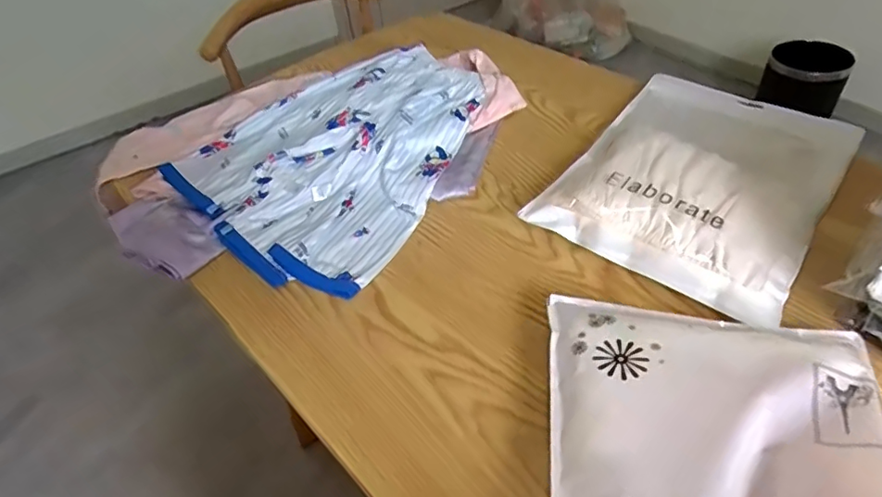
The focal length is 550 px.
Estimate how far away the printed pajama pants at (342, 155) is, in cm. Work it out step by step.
Opposite edges: (221, 244), (487, 95)
Actual span ≈ 36.4 cm
Span in the image = √((487 − 221)² + (244 − 95)²) = 305 px
Depth = focal length × actual span ÷ span in the image = 550 × 36.4 ÷ 305 = 65.6 cm
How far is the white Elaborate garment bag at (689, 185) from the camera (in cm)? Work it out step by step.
Opposite edges: (522, 207), (781, 322)
Actual span ≈ 28.8 cm
Span in the image = √((781 − 522)² + (322 − 207)²) = 283 px
Depth = focal length × actual span ÷ span in the image = 550 × 28.8 ÷ 283 = 56.0 cm
